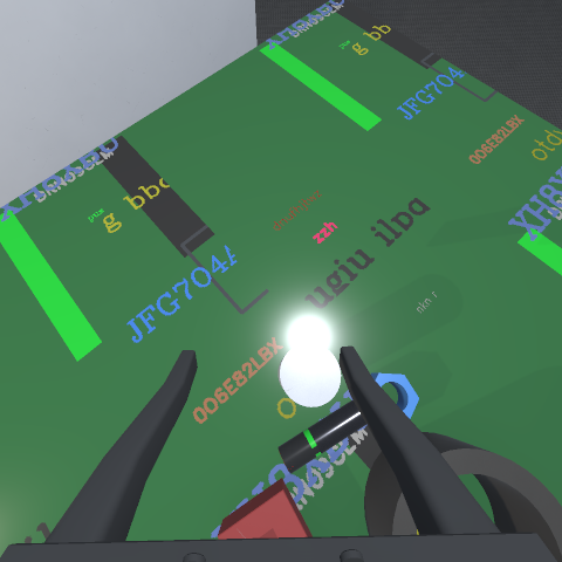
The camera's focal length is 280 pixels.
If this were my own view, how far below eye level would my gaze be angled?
71 degrees

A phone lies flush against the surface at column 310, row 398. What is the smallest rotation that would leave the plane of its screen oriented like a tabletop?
0 degrees

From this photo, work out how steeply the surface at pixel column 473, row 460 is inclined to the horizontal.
0 degrees

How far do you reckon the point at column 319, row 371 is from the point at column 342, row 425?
0.06 meters

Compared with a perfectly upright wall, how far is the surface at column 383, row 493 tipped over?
0 degrees

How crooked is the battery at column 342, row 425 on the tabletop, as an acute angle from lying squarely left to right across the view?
30 degrees

